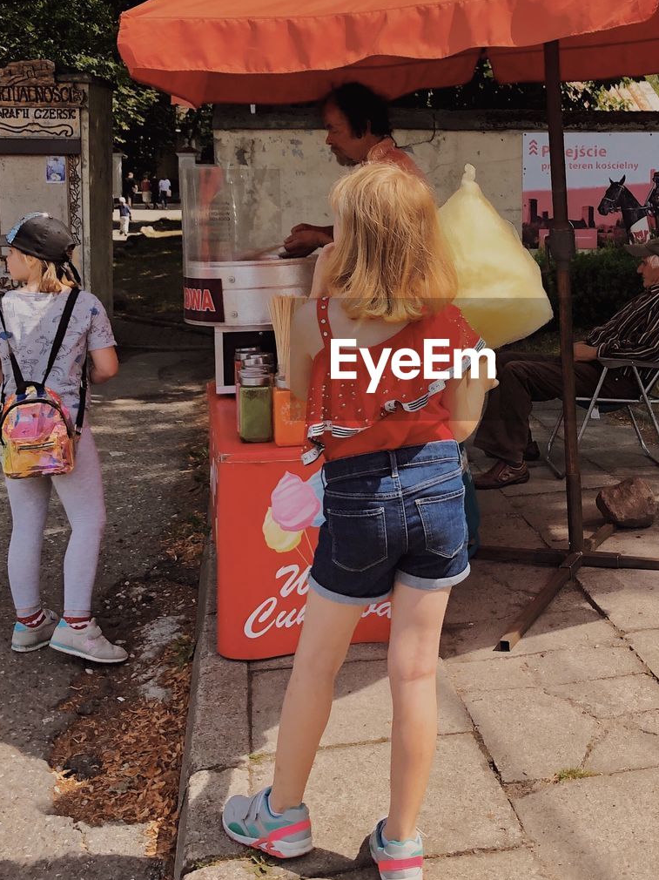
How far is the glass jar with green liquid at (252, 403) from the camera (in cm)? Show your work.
Edges: (253, 365), (254, 443)
Physical span ≈ 26.7 cm
Span in pixels = √((254 − 253)² + (443 − 365)²) = 78 px
Focal length ≈ 1120 px
Depth = focal length × physical span ÷ span in pixels = 1120 × 26.7 ÷ 78 = 383.4 cm
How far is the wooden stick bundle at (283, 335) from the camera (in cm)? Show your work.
Edges: (300, 295), (283, 387)
Physical span ≈ 31.1 cm
Span in pixels = √((300 − 283)² + (387 − 295)²) = 94 px
Depth = focal length × physical span ÷ span in pixels = 1120 × 31.1 ÷ 94 = 370.6 cm
